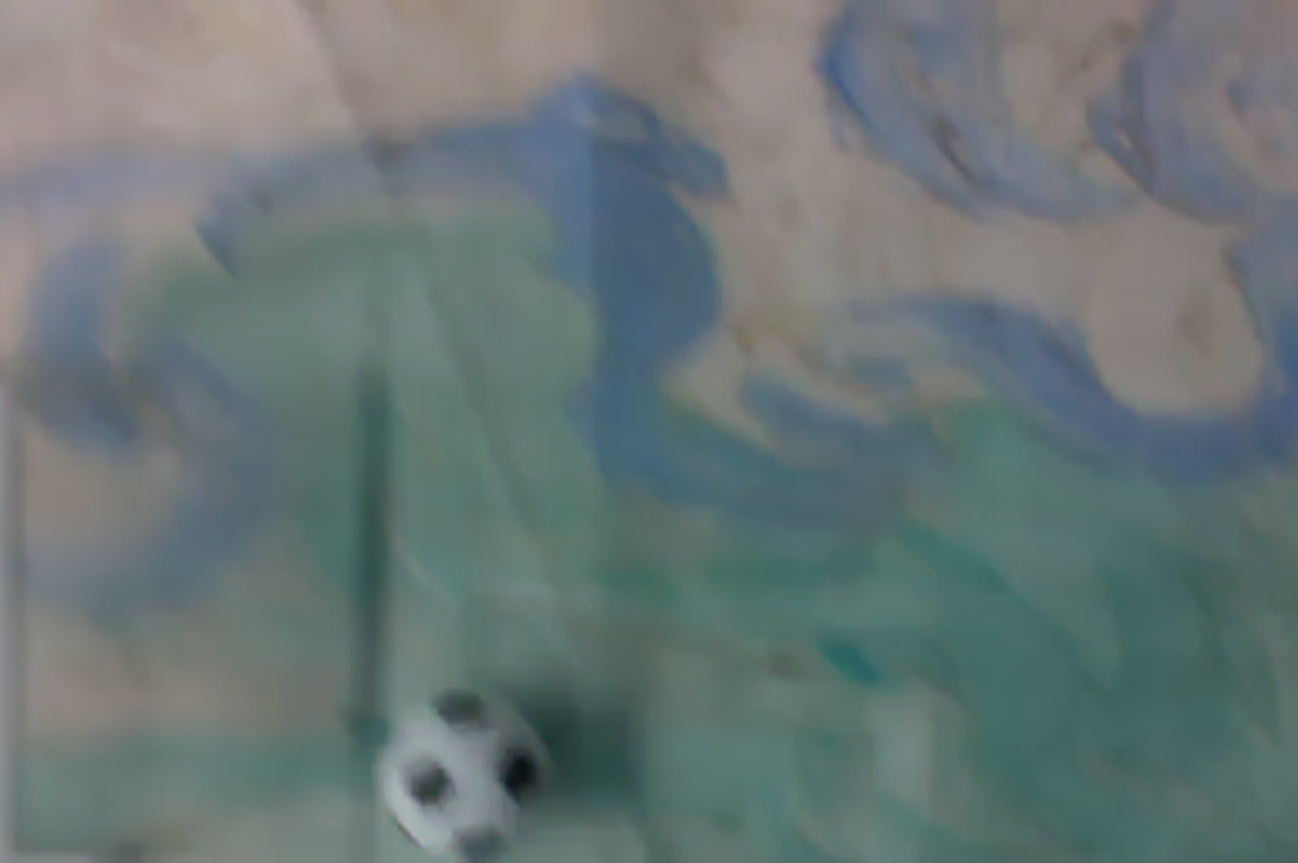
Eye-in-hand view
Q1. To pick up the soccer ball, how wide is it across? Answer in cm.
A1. 3.0

